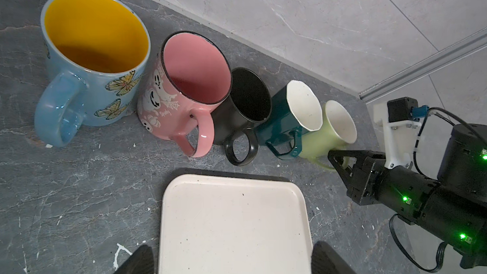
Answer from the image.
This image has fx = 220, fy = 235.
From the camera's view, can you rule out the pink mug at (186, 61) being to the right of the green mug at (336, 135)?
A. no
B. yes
B
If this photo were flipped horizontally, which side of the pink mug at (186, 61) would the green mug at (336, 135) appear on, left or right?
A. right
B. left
B
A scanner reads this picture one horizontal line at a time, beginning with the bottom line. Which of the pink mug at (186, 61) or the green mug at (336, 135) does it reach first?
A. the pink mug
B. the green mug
B
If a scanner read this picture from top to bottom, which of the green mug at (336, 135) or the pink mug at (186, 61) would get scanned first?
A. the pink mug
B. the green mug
A
